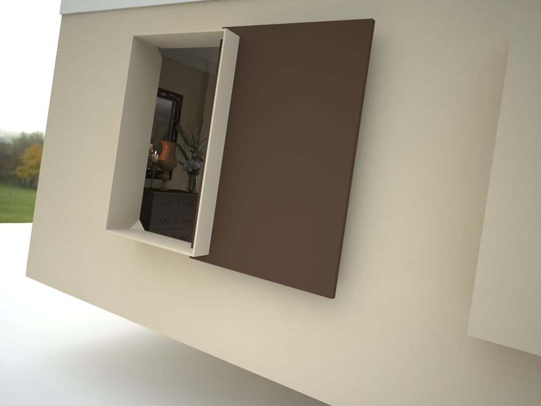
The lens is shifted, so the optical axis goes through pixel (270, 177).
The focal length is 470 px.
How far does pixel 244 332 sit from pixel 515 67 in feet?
6.72

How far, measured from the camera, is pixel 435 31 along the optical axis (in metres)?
2.38

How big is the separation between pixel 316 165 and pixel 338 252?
18.9 inches

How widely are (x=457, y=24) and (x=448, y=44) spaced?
0.10m

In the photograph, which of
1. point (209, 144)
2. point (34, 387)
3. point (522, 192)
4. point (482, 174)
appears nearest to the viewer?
point (522, 192)

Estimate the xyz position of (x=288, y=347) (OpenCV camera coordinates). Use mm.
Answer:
(102, 977, 2696)

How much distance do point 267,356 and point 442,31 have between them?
2039 millimetres

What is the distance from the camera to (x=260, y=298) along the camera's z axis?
9.25 ft

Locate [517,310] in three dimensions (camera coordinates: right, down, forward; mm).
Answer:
(983, 528, 1861)

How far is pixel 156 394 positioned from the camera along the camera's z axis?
382 cm

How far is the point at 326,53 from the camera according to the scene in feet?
8.38

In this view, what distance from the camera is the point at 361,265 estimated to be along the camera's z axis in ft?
8.20

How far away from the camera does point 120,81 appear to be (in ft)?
11.9

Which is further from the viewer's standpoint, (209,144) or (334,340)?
(209,144)

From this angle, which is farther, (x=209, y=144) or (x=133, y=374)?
(x=133, y=374)

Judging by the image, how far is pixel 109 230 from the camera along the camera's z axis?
10.5 ft

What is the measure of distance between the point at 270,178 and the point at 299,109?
42cm

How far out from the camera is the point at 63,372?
396cm

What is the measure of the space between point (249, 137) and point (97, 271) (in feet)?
5.73

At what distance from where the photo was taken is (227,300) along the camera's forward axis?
294 cm

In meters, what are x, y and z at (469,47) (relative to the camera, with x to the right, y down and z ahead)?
(0.97, -0.64, 2.29)

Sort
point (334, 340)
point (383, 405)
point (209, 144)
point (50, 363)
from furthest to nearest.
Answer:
1. point (50, 363)
2. point (209, 144)
3. point (334, 340)
4. point (383, 405)
